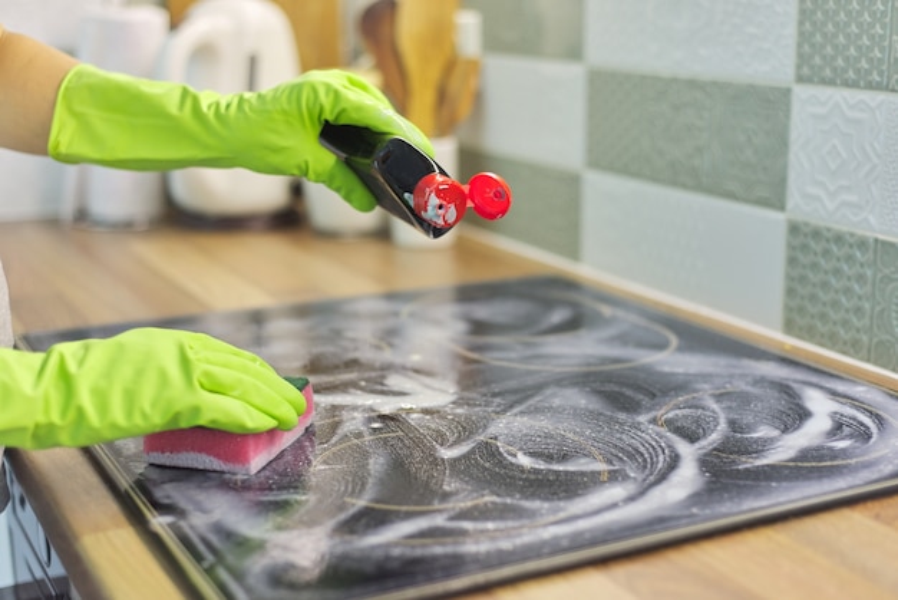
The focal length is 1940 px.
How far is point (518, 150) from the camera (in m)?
1.868
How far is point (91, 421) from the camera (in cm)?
116.3
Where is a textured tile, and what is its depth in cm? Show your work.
Position in the image: (686, 244)
Edges: (583, 207), (782, 280)
Size in the image = √((782 − 583)² + (280 − 207)²) = 212 px
Real size ≈ 17.7 cm
Depth = focal length × real size / size in the image = 1940 × 17.7 / 212 = 162.0 cm
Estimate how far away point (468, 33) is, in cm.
186.8
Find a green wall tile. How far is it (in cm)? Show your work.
Position in the image: (692, 134)
Edges: (588, 112), (788, 155)
Size in the image = √((788 − 588)² + (155 − 112)²) = 205 px
Real size ≈ 16.8 cm
Depth = focal length × real size / size in the image = 1940 × 16.8 / 205 = 159.0 cm
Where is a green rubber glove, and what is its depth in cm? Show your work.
Position in the image: (220, 125)
Edges: (53, 119), (429, 142)
Size in the image = √((429 − 53)² + (142 − 119)²) = 377 px
Real size ≈ 27.3 cm
Depth = focal length × real size / size in the image = 1940 × 27.3 / 377 = 140.5 cm
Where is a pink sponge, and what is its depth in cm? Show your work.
Position in the image: (225, 444)
Edges: (147, 461), (310, 422)
Size in the image = √((310 − 147)² + (461 − 422)²) = 168 px
Real size ≈ 10.5 cm
Depth = focal length × real size / size in the image = 1940 × 10.5 / 168 = 121.2 cm
